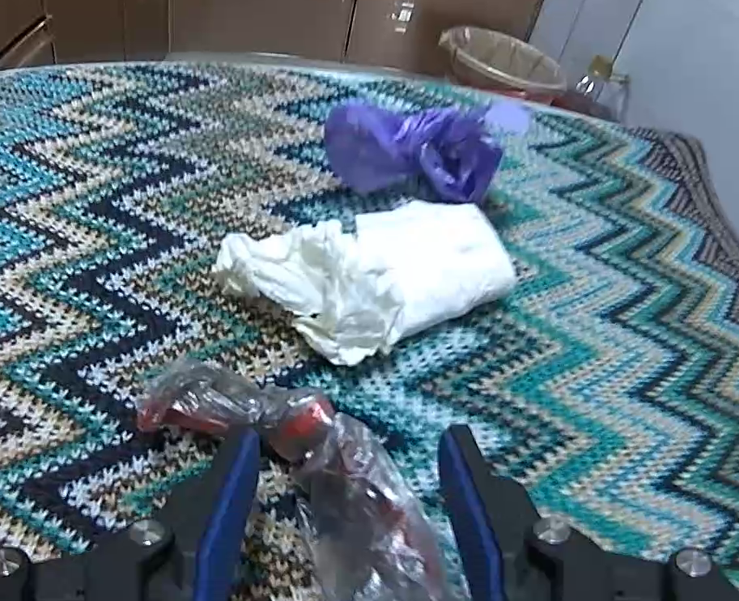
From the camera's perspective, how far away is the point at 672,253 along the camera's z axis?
0.879 ft

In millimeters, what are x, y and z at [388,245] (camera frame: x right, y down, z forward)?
(8, -21, 191)

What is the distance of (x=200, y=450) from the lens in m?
0.147

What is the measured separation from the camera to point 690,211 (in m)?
0.303

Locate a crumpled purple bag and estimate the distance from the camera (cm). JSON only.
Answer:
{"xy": [413, 155], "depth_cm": 22.4}

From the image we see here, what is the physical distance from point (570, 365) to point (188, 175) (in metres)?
0.193

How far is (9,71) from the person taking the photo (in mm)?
256

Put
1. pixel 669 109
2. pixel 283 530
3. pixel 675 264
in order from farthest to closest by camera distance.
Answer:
pixel 669 109, pixel 675 264, pixel 283 530

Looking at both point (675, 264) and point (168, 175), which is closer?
point (168, 175)

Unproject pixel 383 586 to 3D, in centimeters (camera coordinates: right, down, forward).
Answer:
(0.4, 7.6, 11.7)

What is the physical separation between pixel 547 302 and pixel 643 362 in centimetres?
5.6

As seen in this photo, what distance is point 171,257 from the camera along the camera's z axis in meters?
0.191

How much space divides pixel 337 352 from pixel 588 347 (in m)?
0.116

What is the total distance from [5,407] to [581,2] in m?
1.189

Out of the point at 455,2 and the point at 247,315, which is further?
the point at 455,2

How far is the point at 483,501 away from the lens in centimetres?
8.9

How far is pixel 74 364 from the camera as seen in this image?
0.505 ft

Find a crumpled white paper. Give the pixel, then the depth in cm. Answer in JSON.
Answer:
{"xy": [373, 279], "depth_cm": 16.7}

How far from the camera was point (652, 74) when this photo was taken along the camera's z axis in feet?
2.806
